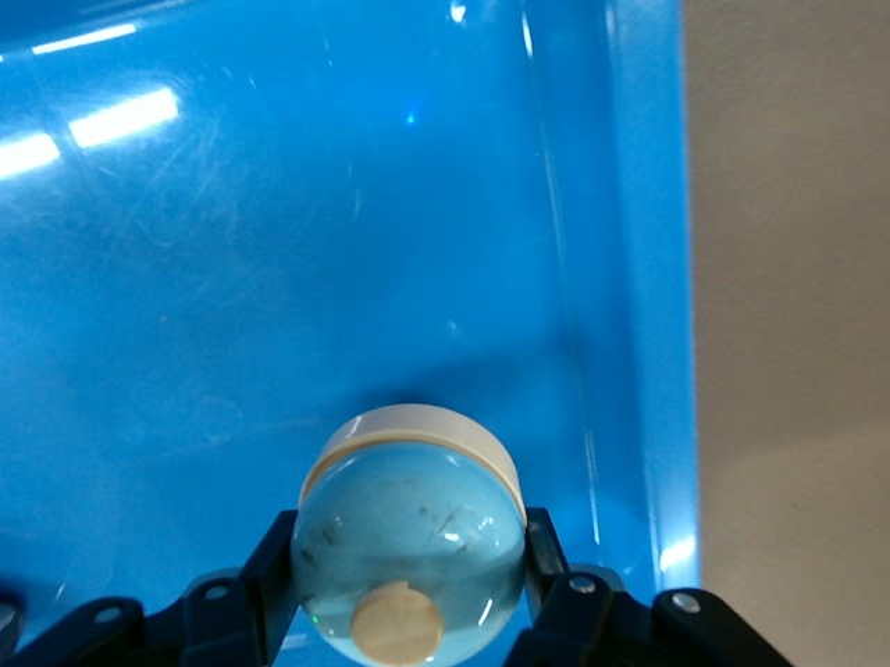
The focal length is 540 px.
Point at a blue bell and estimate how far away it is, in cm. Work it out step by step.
Pixel: (413, 535)
Endpoints: (292, 535), (524, 535)
Apparent size = 524 − 292 = 232 px
Real size ≈ 5.4 cm
Distance = focal length × real size / apparent size = 540 × 5.4 / 232 = 12.6 cm
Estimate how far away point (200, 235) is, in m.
0.146
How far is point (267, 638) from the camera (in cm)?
11.9
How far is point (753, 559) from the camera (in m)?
0.202
